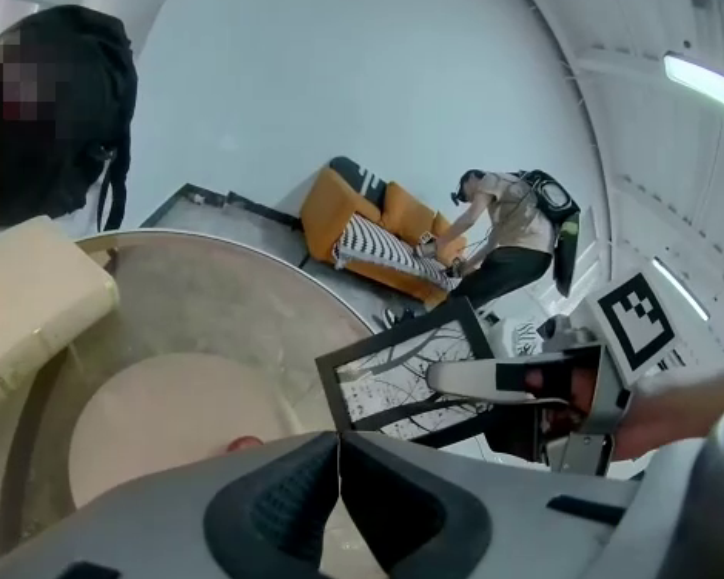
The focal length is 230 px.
z offset the spot at pixel (296, 107) from the spot at pixel (445, 338):
3.6 feet
Distance (the spot at pixel (445, 338), the spot at pixel (458, 162)):
7.3 feet
further back: the spot at pixel (294, 134) or the spot at pixel (204, 302):
the spot at pixel (294, 134)
estimated depth of the spot at pixel (425, 302):
6.1 feet
